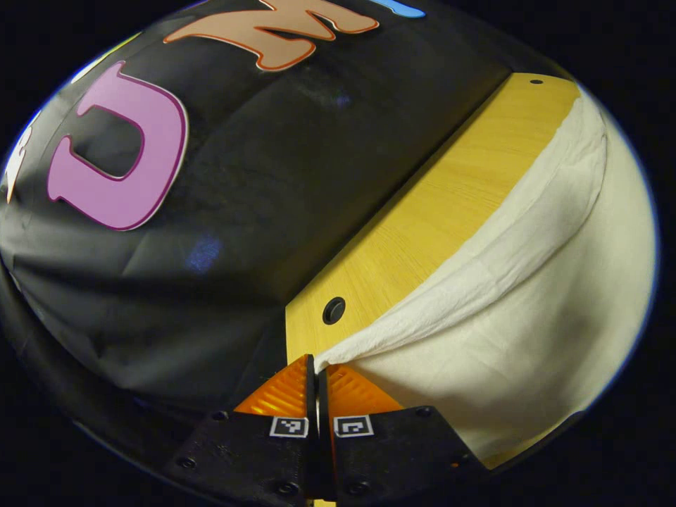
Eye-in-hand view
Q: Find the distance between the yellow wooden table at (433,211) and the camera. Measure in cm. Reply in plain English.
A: Along the camera's viewing axis, the yellow wooden table at (433,211) is 31.5 cm out.
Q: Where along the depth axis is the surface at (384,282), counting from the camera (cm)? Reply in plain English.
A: The surface at (384,282) has a depth from the camera of 30.9 cm.
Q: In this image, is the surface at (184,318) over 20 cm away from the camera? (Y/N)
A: Y
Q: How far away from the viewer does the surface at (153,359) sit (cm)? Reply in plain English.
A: The surface at (153,359) lies at roughly 31.8 cm from the camera.
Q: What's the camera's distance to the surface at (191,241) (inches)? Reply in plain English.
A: Looking through the camera, the surface at (191,241) is about 11.7 in away.
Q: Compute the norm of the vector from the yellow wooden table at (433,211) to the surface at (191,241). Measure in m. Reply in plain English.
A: The estimated distance from the surface at (191,241) to the yellow wooden table at (433,211) is 0.377 m.
